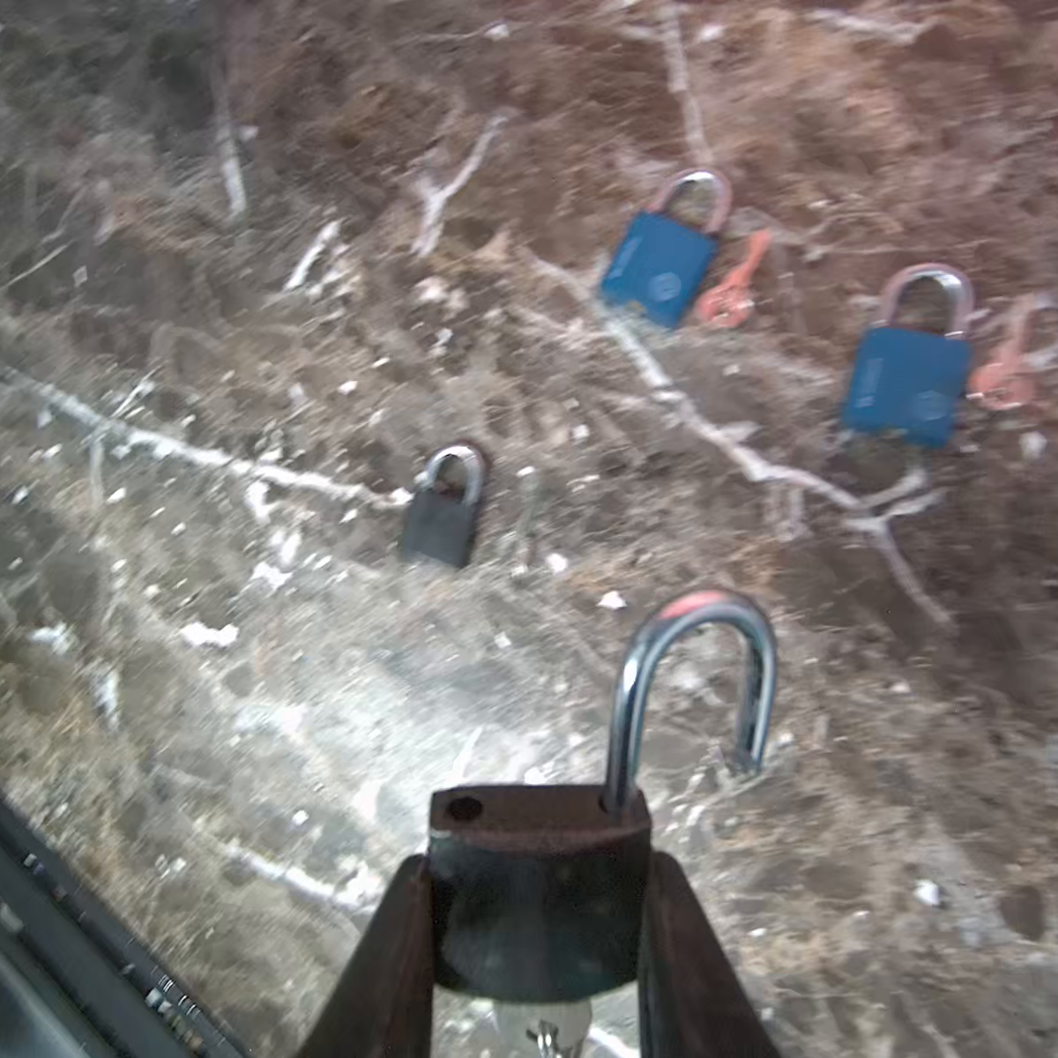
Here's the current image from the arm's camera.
> From this photo, how wide is the blue padlock near 663,255 (cm)? Format: JSON
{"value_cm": 3.6}
